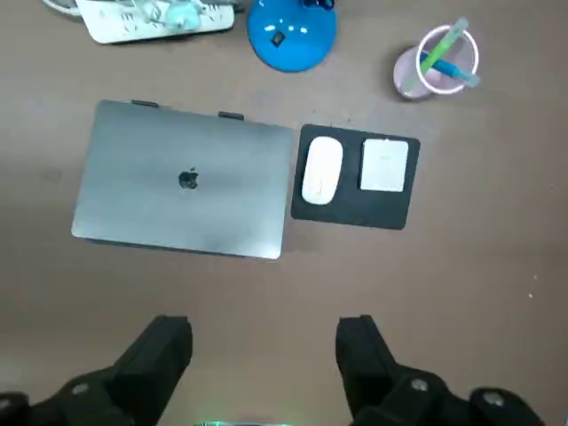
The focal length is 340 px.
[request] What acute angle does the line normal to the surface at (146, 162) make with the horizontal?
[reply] Roughly 72 deg.
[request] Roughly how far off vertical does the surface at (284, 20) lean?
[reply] Roughly 81 deg.
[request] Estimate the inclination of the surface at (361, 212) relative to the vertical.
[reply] Roughly 90 deg.
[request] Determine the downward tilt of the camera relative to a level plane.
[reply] Roughly 78 deg.
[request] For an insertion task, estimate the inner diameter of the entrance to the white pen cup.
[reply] Roughly 0.083 m.
